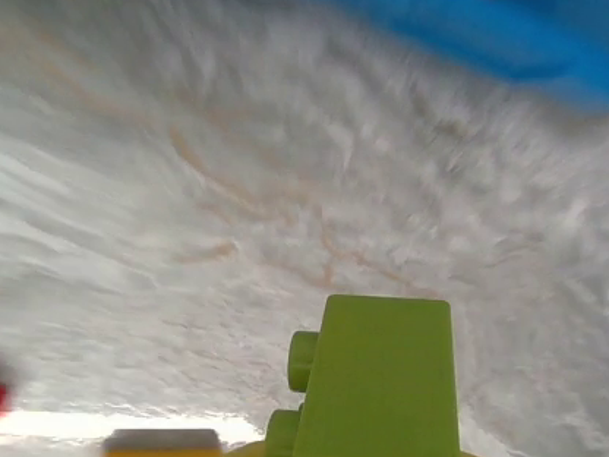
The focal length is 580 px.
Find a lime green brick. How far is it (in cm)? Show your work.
Location: (369, 448)
Edges: (267, 456), (458, 456)
Size in pixels = 458 - 267 = 191 px
Physical size: about 2.4 cm
Distance from the camera = focal length * physical size / size in pixels = 580 * 2.4 / 191 = 7.3 cm
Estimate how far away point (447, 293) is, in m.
0.278
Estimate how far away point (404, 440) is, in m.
0.069
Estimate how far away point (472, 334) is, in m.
0.288
